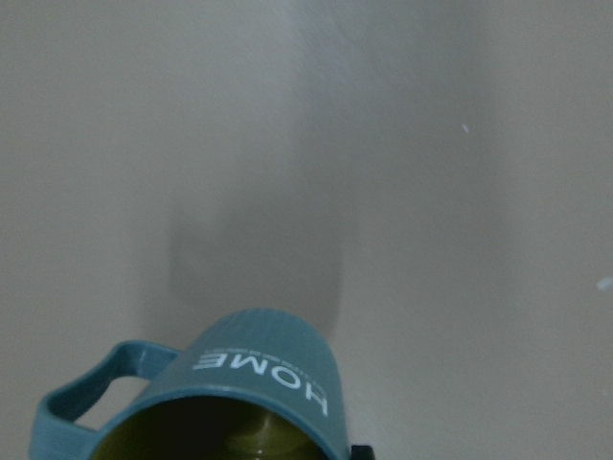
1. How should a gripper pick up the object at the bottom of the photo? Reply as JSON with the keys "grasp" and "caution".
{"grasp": "close gently on the handle or the rim", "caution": "keep it level in case there is something inside"}
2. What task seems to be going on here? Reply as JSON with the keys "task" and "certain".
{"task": "possibly reaching for or moving a mug", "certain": false}
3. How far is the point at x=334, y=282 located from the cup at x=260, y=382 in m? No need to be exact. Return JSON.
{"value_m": 0.14}
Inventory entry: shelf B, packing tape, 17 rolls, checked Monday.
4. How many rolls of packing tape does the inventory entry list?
The entry lists 17 rolls of packing tape.
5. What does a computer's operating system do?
It manages the computer's hardware and lets other programs run on it.
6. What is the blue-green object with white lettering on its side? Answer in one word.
Mug
